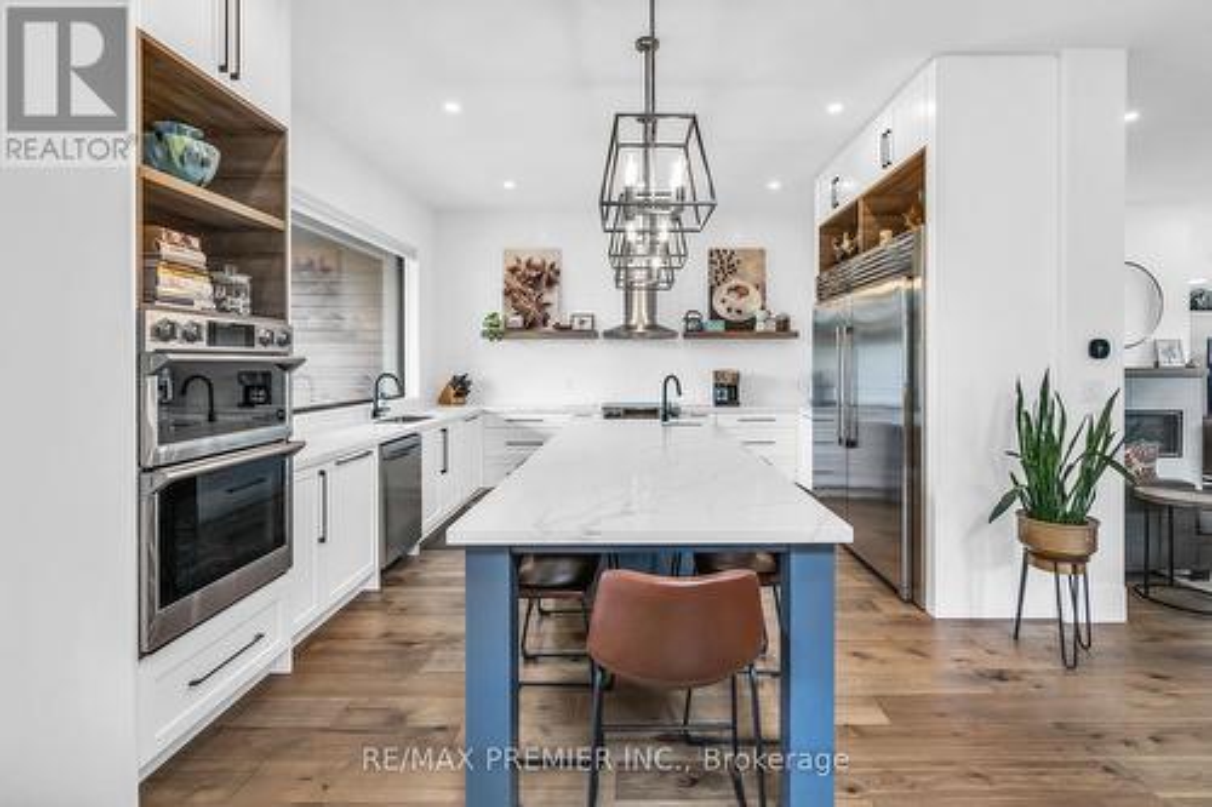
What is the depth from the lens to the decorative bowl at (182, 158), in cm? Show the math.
Edge pixels: (143, 134), (219, 166)
Real span across the view ≈ 26.3 cm
Span in the image = √((219 − 143)² + (166 − 134)²) = 82 px
Focal length ≈ 670 px
Depth = focal length × real span ÷ span in the image = 670 × 26.3 ÷ 82 = 214.9 cm
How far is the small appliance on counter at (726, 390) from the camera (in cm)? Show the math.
Edge pixels: (726, 369), (726, 407)
Real span across the view ≈ 36.7 cm
Span in the image = 407 − 369 = 38 px
Depth = focal length × real span ÷ span in the image = 670 × 36.7 ÷ 38 = 647.1 cm
